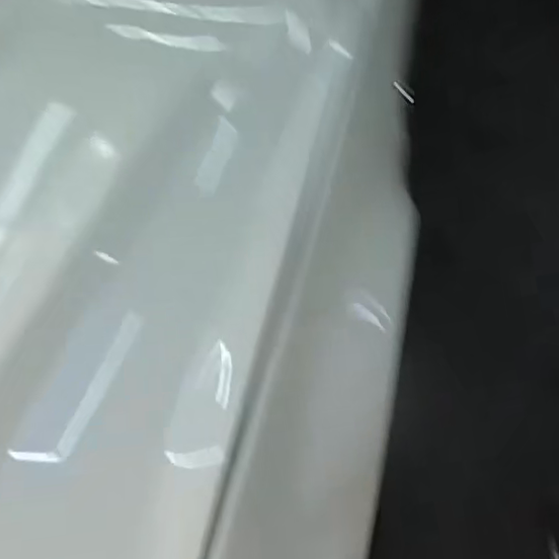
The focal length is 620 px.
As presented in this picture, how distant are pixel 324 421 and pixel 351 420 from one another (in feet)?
0.132

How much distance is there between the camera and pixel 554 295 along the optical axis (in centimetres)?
160.0

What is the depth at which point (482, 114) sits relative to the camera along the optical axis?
173.1 cm

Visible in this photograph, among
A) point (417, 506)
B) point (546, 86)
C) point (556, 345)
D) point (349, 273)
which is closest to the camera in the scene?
point (349, 273)

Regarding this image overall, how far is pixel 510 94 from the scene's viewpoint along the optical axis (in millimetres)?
1738

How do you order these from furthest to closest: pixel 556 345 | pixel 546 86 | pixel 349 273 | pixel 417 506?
pixel 546 86, pixel 556 345, pixel 417 506, pixel 349 273

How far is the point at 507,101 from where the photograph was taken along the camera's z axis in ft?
5.667

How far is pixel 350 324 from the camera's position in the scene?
0.806m

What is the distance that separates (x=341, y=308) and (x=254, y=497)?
0.253 m

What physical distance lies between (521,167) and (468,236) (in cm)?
24.8

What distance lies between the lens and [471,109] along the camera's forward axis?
1.732m

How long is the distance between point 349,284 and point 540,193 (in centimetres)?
107.8

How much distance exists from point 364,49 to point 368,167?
0.829ft

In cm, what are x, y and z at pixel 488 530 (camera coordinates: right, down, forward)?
(46.1, 55.1, 134.5)

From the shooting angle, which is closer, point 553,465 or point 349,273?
point 349,273

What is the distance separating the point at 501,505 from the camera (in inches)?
53.57

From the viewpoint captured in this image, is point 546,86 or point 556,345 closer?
point 556,345

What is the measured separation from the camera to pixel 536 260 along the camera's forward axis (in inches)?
63.49

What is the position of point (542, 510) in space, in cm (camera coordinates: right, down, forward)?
(59.0, 51.9, 135.5)

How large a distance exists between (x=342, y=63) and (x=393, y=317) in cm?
43.7

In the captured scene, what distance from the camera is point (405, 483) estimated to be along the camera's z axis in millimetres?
1407

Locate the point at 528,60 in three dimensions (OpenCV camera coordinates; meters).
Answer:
(0.762, -0.673, 1.804)

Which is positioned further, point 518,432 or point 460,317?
point 460,317
